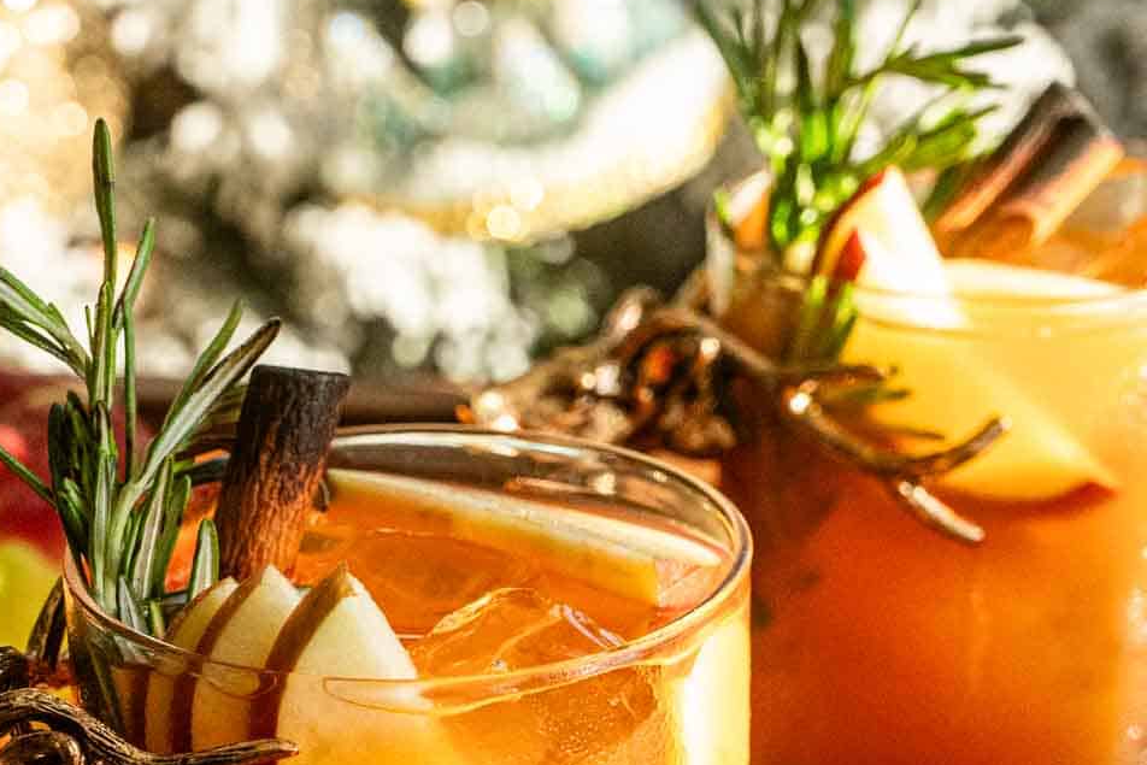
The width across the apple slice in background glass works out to 0.034 m.
